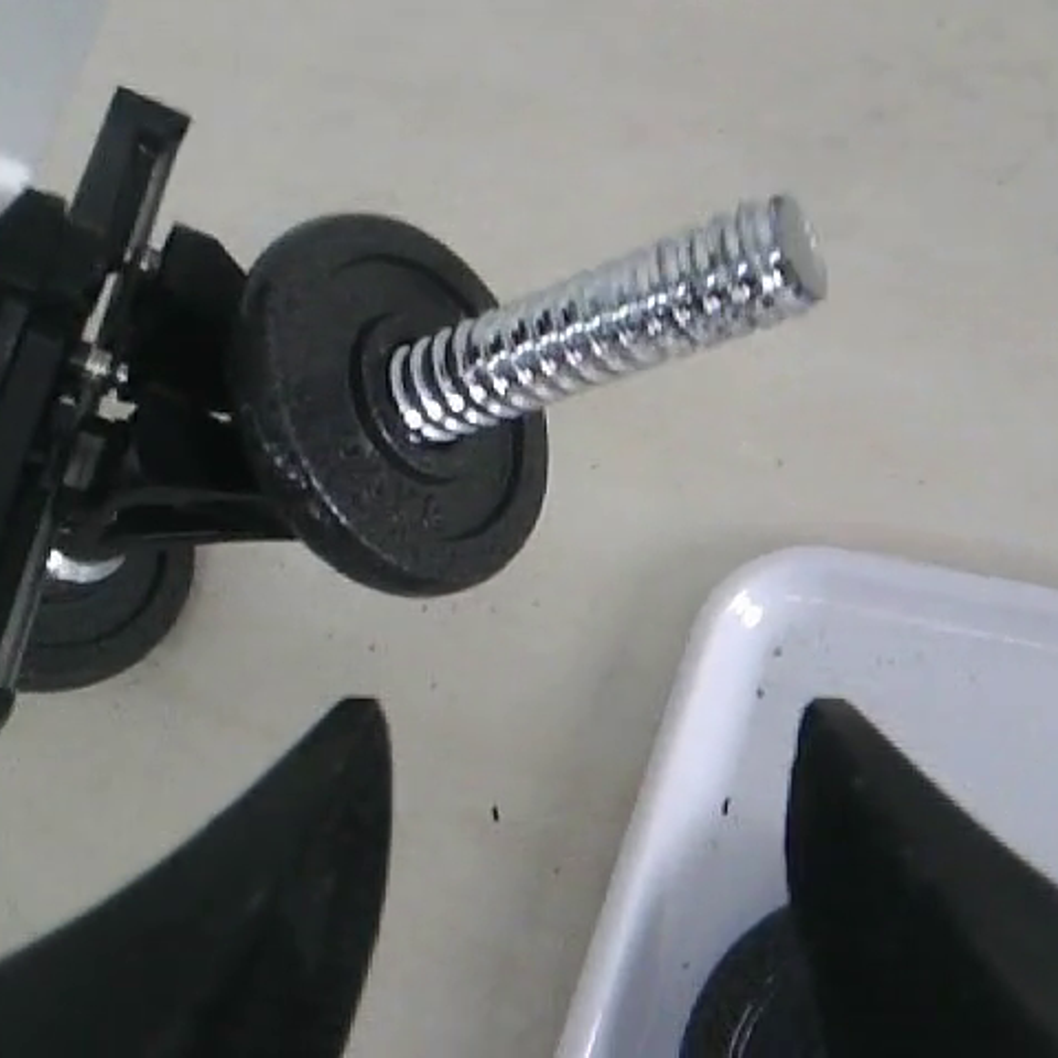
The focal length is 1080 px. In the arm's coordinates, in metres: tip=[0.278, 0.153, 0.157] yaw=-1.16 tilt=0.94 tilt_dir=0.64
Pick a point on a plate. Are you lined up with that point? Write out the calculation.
Plate: pixel (743, 1001)
Spot straight below the gripper: (780, 963)
Error right in the picture ≈ -0.009 m
Error up in the picture ≈ -0.007 m
Picture right, in the arm's axes = (cos(yaw), sin(yaw)) = (cos(-1.16), sin(-1.16)) = (0.399, -0.917)
Picture up, in the arm's axes = (-sin(yaw), cos(yaw)) = (0.917, 0.399)
Move = error right × picture right + error up × picture up = -0.009 × (0.399, -0.917) + (-0.007) × (0.917, 0.399) = (-0.010, 0.005) m
Goal = tip + move = (0.278, 0.153) + (-0.010, 0.005) = (0.268, 0.158) m
Distance to move = √((-0.010)² + 0.005²) = 0.011 m
Lined up (within 0.02 m)? 0.011 < 0.02, so yes
